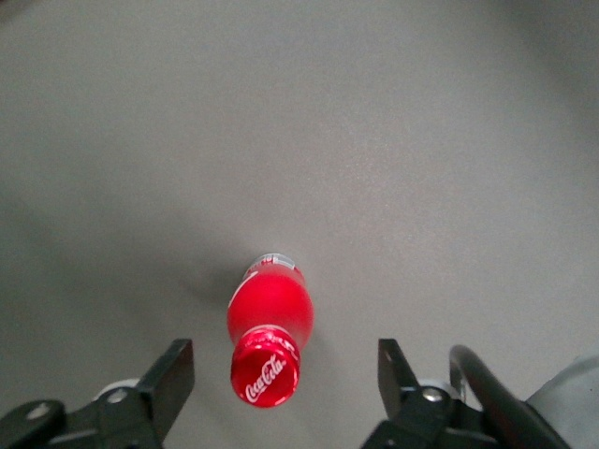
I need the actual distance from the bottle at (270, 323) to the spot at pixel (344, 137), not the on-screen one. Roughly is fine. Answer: 8in
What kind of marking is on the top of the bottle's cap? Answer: White Coca-Cola script lettering
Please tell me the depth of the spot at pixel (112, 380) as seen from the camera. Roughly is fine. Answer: 12in
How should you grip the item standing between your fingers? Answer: Gently from both sides, keeping it upright
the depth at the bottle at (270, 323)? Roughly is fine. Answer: 6in
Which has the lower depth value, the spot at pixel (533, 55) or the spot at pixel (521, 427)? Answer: the spot at pixel (521, 427)
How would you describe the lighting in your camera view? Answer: The lighting is soft and somewhat dim, with faint shadows on the grey surface.
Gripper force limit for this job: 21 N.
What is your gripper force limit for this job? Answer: 21 N
